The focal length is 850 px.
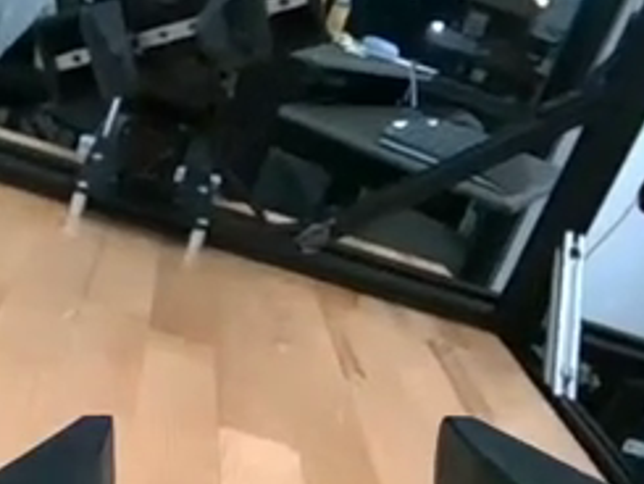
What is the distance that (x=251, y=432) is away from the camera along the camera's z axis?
1.587 feet

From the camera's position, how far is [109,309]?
0.57 meters

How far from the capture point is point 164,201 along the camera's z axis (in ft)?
2.43

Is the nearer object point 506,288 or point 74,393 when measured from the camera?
point 74,393

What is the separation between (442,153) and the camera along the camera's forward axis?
1.25 meters

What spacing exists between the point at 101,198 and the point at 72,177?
4.8cm

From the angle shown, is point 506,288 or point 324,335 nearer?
point 324,335

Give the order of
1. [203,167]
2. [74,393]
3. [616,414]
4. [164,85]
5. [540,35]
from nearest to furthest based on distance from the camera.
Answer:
[74,393], [164,85], [203,167], [616,414], [540,35]

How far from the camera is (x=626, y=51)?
0.77 meters

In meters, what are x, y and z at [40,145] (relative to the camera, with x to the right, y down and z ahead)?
(-0.275, -0.094, 0.809)

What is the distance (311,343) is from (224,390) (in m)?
0.14

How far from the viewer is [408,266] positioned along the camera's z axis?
87.4 centimetres

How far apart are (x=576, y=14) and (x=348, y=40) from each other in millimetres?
2550

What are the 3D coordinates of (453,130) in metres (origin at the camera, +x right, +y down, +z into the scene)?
(0.219, -0.190, 1.547)

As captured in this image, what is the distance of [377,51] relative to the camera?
1.62 metres

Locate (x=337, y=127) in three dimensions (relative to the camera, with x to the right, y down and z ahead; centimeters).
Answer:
(1.7, -16.5, 128.2)

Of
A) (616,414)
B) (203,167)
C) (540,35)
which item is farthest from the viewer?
(540,35)

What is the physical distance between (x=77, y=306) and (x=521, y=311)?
450 mm

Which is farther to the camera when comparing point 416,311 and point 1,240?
point 416,311

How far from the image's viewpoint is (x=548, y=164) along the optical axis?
80.6cm

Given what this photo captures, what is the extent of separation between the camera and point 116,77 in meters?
0.55

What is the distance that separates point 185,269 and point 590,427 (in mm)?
342
